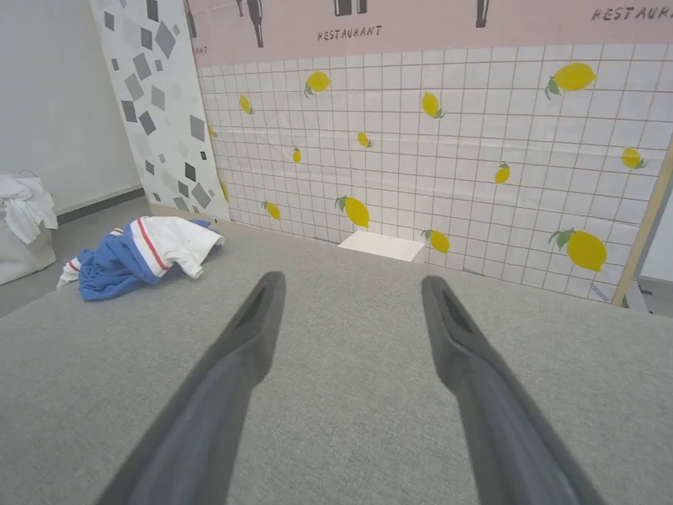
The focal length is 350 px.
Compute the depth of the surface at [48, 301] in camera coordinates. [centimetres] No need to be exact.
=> roughly 40 centimetres
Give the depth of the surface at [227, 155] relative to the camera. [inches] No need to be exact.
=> roughly 45 inches
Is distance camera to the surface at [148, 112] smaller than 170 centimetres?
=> yep
